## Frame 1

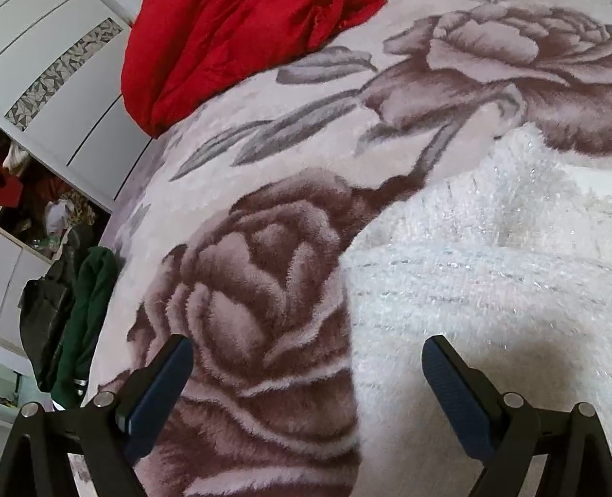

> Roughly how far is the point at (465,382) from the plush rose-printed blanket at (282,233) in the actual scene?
About 0.232 meters, straight-line.
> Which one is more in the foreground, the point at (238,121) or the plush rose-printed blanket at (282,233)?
Closer: the plush rose-printed blanket at (282,233)
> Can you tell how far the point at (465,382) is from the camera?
Roughly 0.078 meters from the viewpoint.
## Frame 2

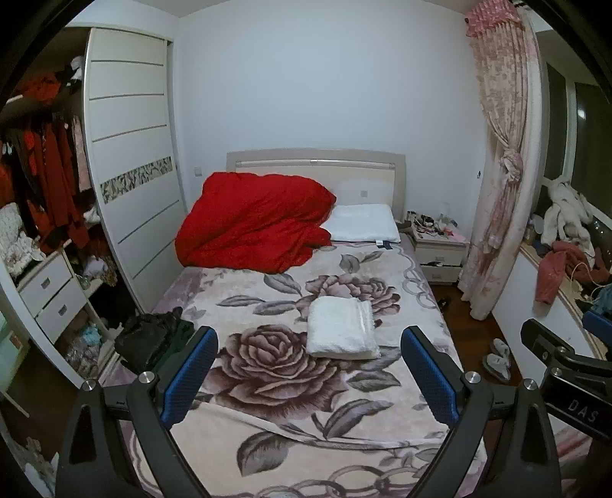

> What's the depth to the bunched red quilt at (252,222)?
1.307 meters, roughly.
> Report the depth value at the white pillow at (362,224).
Roughly 1.599 meters from the viewpoint.
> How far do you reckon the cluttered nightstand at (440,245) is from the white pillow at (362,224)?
About 0.662 meters apart.
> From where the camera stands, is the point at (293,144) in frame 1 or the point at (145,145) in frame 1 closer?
Pretty sure it's the point at (293,144) in frame 1.
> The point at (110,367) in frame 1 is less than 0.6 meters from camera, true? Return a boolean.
true
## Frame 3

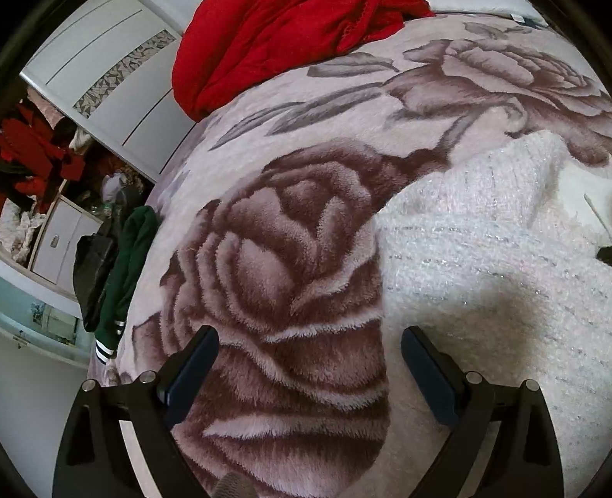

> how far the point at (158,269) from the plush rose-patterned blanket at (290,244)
Around 0.273 meters, point to point.
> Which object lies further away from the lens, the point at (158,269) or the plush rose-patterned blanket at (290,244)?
The point at (158,269) lies farther out.
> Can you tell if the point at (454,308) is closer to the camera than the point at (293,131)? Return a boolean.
true
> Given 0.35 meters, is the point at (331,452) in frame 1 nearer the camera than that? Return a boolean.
true
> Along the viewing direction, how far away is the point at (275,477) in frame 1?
Around 0.169 meters.
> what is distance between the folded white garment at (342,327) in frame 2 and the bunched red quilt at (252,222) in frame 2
0.794 meters or so.
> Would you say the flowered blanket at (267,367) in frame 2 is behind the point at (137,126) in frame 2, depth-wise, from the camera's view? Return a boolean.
false
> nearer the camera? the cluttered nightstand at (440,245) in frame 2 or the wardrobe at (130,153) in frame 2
It looks like the wardrobe is nearer.
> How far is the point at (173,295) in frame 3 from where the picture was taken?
0.286 meters.
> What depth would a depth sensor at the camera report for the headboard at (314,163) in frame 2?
I'd estimate 1.670 meters.
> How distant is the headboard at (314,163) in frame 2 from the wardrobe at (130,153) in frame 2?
About 1.404 meters, straight-line.
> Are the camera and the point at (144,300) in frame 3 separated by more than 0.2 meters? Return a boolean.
true
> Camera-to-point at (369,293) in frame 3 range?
0.166 meters or so.
